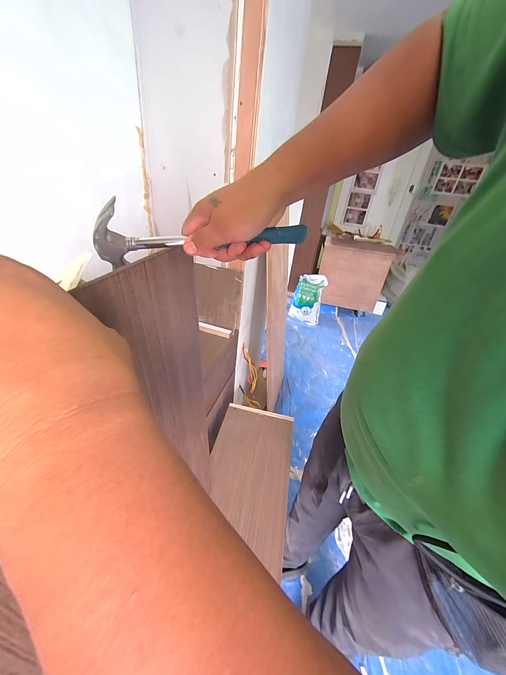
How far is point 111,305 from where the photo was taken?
215 mm

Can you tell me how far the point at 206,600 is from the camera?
0.07 metres

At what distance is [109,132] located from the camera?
0.90 m

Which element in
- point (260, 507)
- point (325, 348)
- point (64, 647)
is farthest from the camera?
point (325, 348)

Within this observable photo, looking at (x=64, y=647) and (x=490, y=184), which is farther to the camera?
(x=490, y=184)

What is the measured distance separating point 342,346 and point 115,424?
243.6cm

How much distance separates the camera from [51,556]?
69mm

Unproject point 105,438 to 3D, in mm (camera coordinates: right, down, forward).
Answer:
(-52, 36, 88)

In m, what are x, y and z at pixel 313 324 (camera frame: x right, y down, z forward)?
(0.626, -0.136, 2.625)

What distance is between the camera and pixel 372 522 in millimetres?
415

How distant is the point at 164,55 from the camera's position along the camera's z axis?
25.99 inches

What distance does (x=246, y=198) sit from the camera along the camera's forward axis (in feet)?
0.85

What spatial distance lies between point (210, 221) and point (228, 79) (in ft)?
2.22

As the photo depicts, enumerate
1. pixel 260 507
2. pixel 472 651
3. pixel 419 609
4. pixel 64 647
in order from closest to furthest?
pixel 64 647 < pixel 472 651 < pixel 419 609 < pixel 260 507

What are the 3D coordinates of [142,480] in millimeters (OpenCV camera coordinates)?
(-37, 48, 85)

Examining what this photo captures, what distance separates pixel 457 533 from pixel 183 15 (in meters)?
1.08

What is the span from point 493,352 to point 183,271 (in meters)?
0.33

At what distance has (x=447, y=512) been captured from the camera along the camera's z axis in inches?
7.79

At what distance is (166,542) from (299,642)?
60 mm

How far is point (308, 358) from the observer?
205.0 centimetres

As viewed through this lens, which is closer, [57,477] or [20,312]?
[57,477]

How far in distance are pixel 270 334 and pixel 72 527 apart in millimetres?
1157

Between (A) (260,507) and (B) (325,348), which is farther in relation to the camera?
(B) (325,348)
